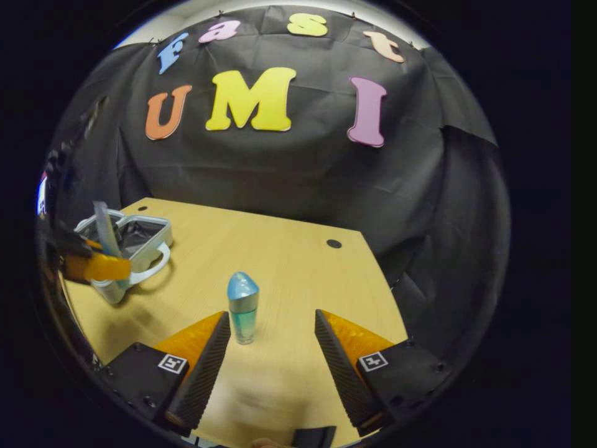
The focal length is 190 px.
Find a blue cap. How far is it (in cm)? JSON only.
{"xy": [242, 289], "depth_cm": 21.6}
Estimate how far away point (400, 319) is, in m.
0.325
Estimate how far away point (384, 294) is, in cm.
41.0
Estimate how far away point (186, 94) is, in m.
0.630
